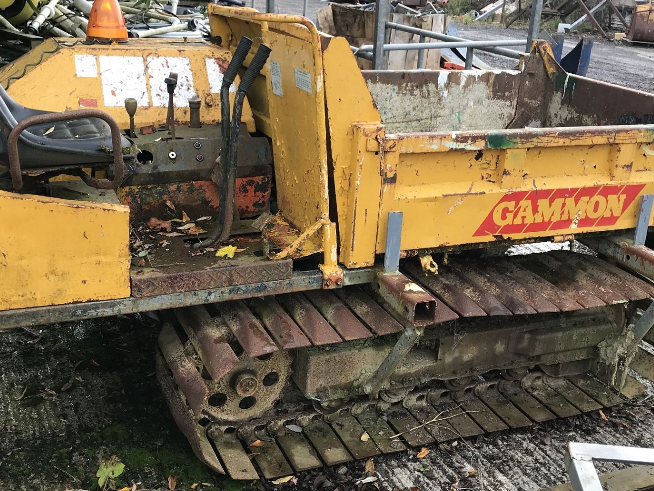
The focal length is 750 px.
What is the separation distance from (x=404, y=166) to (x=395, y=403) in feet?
4.29

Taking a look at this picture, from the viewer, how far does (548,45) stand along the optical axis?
15.7 ft

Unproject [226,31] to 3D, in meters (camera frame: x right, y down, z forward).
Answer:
(-0.56, -1.19, 4.14)

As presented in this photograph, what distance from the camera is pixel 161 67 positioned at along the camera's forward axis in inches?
153

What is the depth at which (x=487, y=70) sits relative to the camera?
483 cm

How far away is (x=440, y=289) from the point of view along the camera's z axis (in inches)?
138

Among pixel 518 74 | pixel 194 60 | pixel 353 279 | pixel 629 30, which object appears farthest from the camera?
pixel 629 30

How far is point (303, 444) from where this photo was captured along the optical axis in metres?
3.55

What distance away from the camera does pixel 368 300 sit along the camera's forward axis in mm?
3524

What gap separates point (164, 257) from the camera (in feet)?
10.9

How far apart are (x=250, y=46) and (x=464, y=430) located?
2141 mm

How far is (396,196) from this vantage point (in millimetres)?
3192

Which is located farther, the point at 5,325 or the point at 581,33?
the point at 581,33

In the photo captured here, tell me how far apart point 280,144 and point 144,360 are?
1.44 m

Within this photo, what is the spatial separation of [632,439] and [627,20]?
17.4m

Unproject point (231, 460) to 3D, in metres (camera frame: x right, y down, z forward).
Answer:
(-0.42, 0.94, 3.33)

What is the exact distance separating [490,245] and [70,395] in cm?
220

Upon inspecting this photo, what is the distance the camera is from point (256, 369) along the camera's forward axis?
334 centimetres

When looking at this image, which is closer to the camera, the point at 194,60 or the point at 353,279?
the point at 353,279

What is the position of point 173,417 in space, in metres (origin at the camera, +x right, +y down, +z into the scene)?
(-0.73, 0.81, 3.58)

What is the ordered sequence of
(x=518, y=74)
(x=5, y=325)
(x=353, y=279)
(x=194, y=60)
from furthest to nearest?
(x=518, y=74) > (x=194, y=60) > (x=353, y=279) > (x=5, y=325)

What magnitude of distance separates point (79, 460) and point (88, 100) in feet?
5.64
